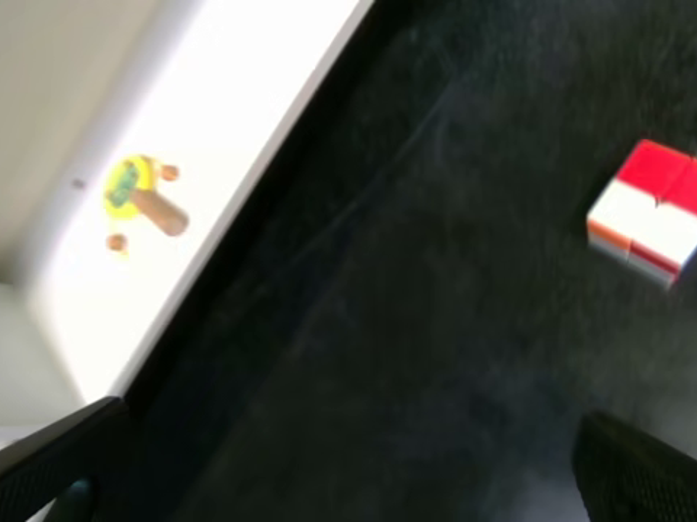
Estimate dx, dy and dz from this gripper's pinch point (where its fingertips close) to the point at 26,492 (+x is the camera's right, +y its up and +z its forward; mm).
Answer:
(-48, -1, -32)

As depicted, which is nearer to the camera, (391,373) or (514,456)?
(514,456)

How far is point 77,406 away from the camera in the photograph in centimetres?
34.2

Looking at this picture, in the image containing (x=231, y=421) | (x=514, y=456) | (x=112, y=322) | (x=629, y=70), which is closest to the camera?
(x=514, y=456)

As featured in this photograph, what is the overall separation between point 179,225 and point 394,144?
173 millimetres

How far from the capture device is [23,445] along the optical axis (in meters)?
0.075

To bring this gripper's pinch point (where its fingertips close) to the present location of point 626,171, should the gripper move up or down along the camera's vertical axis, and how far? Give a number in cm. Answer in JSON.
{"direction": "up", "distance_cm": 7.7}

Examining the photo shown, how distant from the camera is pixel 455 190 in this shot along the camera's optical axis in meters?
0.340

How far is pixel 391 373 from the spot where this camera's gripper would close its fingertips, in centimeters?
23.9

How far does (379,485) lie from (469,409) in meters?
0.082

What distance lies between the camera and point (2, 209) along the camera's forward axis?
41.4 centimetres

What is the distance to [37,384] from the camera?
340 millimetres

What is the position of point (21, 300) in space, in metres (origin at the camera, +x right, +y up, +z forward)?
(-0.287, -0.035, 0.421)

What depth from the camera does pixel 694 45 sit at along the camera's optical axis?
11.26 inches

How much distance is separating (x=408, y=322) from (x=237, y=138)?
0.176 meters

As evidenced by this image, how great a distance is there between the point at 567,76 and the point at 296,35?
0.187 m

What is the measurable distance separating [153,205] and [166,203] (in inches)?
0.42

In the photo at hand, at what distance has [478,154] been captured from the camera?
13.33 inches

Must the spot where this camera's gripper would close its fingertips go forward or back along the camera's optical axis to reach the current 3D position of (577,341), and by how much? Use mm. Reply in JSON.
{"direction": "forward", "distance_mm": 180}

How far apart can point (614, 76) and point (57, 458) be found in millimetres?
353

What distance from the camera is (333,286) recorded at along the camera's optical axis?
1.221 ft

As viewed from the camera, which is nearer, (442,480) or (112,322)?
(442,480)

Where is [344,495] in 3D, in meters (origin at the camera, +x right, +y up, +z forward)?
(-0.002, -0.164, 0.329)

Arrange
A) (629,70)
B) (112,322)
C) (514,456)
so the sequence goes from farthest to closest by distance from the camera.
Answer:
(112,322)
(629,70)
(514,456)

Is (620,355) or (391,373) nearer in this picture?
(620,355)

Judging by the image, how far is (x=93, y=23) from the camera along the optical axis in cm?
39.5

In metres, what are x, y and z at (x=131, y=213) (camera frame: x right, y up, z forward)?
(-0.168, 0.036, 0.371)
